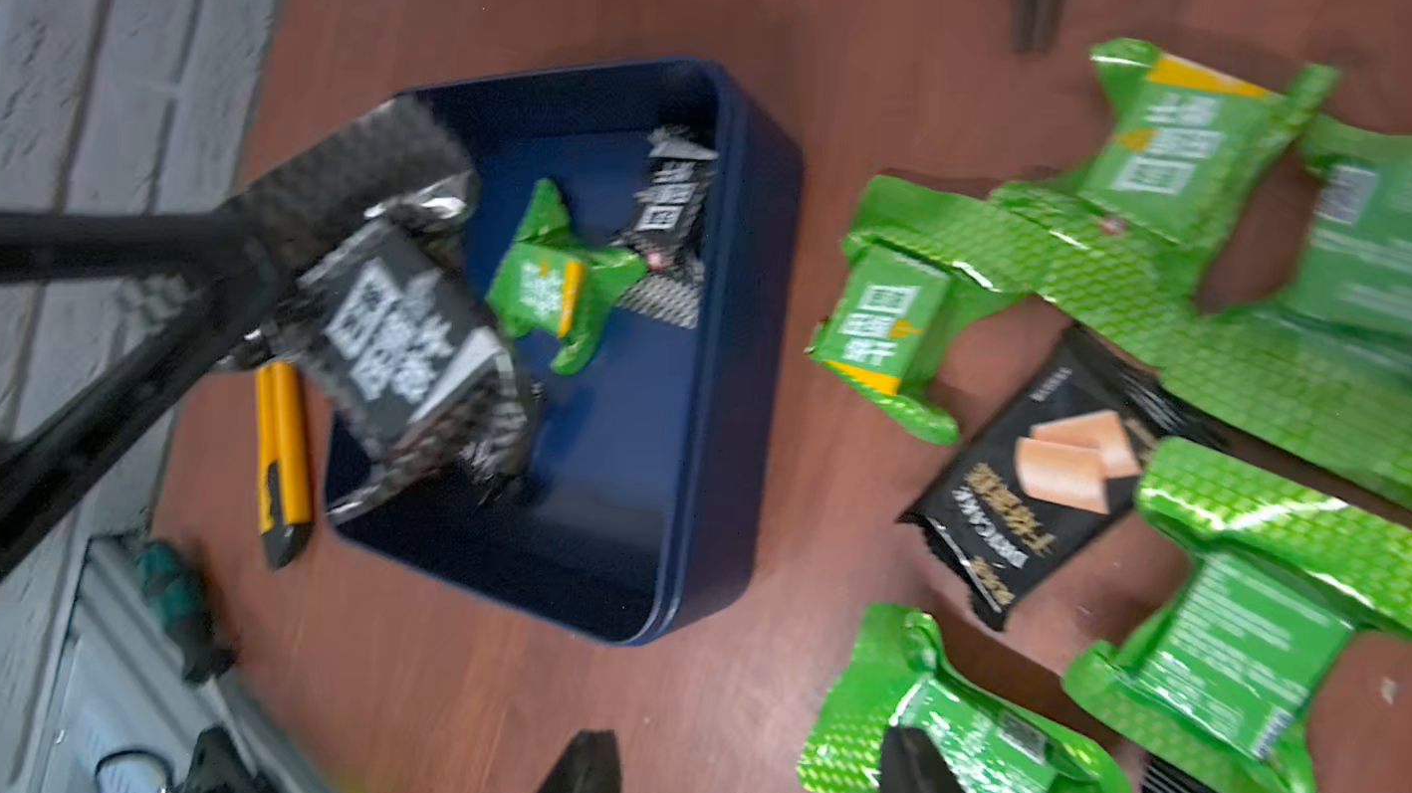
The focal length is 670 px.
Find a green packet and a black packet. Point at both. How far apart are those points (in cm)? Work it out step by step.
Green packet: pixel (1306, 573), depth ≈ 17.4 cm
Black packet: pixel (995, 523), depth ≈ 20.3 cm
Offset across the image ≈ 7.1 cm
Depth offset = 20.3 - 17.4 = 2.9 cm
Total distance = √(offset across the image² + depth offset²) = √(7.1² + 2.9²) = 7.7 cm
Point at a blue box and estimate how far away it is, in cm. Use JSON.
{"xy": [622, 548], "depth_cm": 28.1}
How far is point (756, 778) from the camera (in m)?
0.253
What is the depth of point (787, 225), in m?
0.249
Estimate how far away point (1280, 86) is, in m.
0.192
